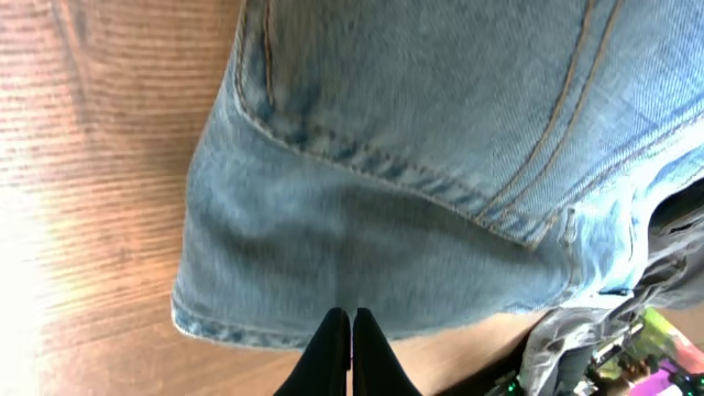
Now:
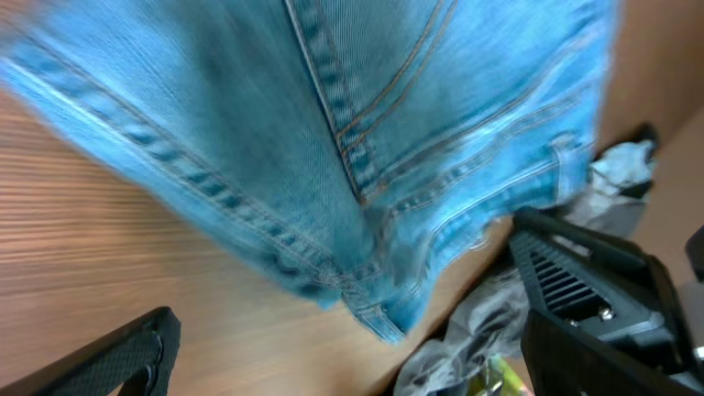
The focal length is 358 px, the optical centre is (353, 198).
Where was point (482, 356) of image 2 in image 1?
[632, 313]
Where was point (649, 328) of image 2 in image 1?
out of view
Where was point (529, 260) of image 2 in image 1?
moved
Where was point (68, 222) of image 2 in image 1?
[106, 264]
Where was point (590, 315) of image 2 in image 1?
out of view
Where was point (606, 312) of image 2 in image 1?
out of view
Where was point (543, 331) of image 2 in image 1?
on the gripper
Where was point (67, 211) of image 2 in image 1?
[99, 252]
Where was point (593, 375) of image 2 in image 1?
on the gripper
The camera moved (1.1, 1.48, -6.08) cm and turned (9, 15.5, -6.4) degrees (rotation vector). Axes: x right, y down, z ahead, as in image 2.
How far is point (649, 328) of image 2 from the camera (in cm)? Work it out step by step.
In image 1: out of view, so can't triangulate
Estimated depth ≈ 18.7 cm
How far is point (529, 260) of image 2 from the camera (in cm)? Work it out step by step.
In image 1: it moved, so can't triangulate
Estimated depth ≈ 22.4 cm
